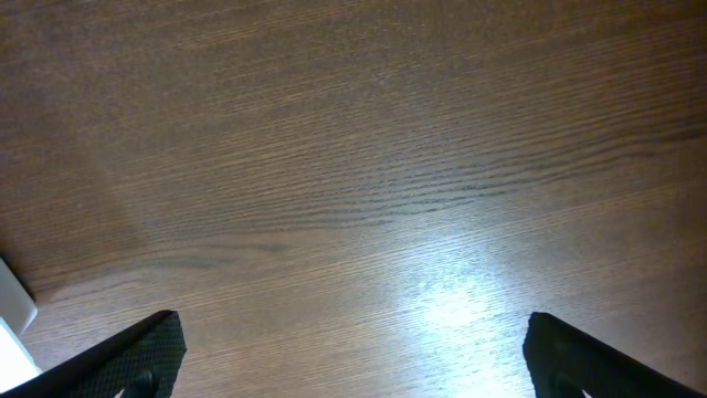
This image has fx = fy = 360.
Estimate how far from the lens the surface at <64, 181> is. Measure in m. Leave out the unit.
0.219

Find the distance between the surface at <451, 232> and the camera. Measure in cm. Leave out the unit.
24.9

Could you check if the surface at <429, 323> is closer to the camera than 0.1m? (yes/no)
no

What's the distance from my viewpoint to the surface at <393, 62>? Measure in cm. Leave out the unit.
21.1

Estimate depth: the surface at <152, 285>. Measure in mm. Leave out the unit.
245

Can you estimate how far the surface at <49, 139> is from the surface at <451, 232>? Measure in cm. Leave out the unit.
25.9

